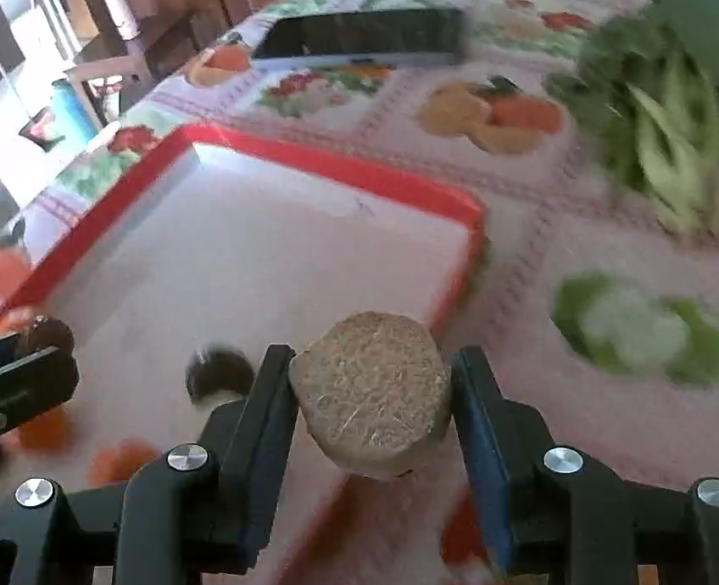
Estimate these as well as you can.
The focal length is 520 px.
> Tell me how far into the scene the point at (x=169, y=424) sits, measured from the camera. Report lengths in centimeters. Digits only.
21.1
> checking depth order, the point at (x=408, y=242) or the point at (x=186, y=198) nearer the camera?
point at (x=408, y=242)
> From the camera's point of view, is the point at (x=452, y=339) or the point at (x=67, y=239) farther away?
point at (x=67, y=239)
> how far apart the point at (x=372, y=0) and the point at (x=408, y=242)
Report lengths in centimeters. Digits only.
29.5
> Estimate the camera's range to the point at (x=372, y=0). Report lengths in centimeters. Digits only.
41.9
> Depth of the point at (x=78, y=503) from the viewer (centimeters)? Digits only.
7.4
